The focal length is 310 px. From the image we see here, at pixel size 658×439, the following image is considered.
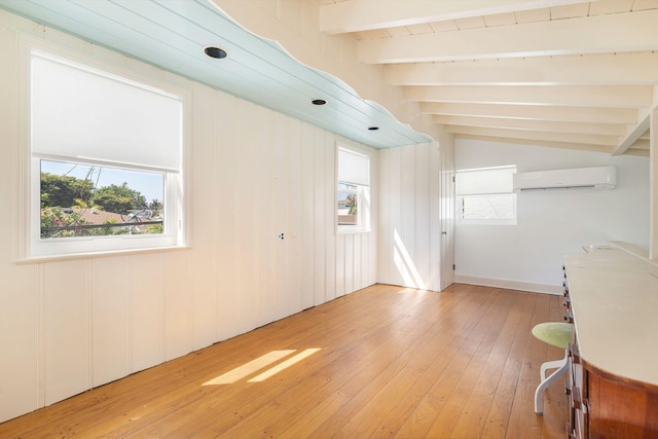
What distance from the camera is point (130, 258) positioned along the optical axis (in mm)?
2406

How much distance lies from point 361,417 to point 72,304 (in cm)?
208

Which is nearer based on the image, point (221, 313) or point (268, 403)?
point (268, 403)

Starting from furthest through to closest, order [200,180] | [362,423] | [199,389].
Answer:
[200,180]
[199,389]
[362,423]

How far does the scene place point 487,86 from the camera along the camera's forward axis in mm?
3154

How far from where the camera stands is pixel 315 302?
425 cm

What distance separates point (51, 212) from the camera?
2.08m

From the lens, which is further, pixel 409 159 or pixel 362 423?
pixel 409 159

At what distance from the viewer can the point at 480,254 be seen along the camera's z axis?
5.44m

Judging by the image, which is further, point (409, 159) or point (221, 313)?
point (409, 159)

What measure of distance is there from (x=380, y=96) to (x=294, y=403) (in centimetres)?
282

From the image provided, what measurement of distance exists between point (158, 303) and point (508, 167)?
5.36 m

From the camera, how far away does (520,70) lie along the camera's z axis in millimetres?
2602

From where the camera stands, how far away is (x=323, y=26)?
2223 mm

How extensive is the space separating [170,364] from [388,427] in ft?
6.10

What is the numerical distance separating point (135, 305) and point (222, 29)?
7.00 ft

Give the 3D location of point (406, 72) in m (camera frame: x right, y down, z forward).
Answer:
(0.76, -1.45, 3.02)

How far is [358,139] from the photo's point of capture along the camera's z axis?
486 cm

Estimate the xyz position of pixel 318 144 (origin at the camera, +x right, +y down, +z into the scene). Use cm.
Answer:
(-15, -104, 426)

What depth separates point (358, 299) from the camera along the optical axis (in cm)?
461

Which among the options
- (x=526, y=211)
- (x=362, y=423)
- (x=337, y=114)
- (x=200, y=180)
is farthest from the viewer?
(x=526, y=211)

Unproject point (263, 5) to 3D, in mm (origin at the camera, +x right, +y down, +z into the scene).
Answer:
(-408, -1335, 1916)

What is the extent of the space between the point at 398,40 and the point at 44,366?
3.44 metres
